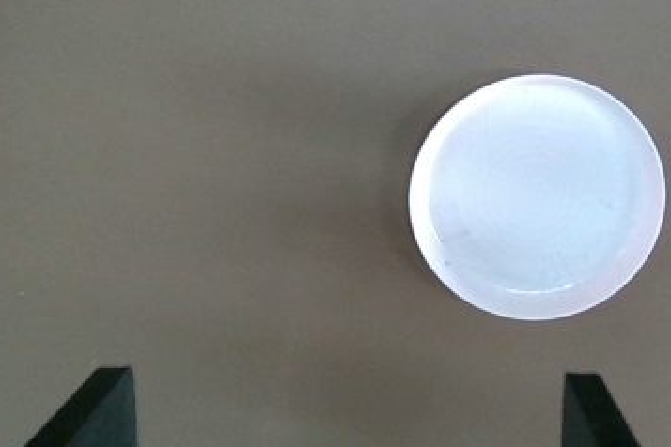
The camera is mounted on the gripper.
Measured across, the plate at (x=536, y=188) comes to 0.184 m.
